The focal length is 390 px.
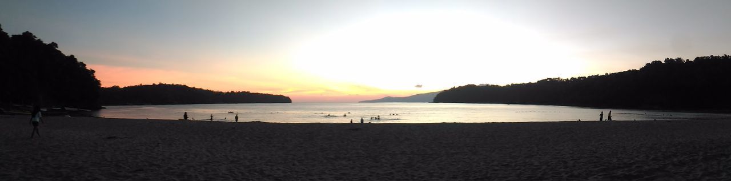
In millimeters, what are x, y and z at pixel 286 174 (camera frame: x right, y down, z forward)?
(-1975, 2097, 9836)

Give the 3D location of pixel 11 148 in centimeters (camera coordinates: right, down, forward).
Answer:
(-1121, 185, 1248)

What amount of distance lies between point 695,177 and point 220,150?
1344cm

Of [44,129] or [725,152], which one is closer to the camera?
[725,152]

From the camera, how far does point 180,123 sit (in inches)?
1057

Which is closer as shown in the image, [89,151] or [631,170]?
[631,170]

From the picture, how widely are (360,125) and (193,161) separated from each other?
1594cm

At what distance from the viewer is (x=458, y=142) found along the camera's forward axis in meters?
16.8

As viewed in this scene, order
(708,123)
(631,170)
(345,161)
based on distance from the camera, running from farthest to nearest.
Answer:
(708,123)
(345,161)
(631,170)

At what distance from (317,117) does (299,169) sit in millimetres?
59589

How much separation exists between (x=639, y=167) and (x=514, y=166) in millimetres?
2898

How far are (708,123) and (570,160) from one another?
25.2m

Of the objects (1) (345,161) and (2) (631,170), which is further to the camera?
(1) (345,161)

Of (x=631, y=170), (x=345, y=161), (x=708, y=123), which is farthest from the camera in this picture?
(x=708, y=123)

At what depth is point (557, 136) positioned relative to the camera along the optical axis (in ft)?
62.6

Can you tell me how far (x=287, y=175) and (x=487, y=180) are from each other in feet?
15.7

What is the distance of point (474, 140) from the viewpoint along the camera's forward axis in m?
17.3

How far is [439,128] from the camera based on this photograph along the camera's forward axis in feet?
77.4

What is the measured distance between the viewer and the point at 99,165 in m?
10.0

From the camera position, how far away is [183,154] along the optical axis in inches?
499

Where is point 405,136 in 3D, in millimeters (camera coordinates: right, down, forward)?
(1949, 2239, 19062)

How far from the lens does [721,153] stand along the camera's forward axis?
34.0 ft

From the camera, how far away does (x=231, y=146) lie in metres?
15.3
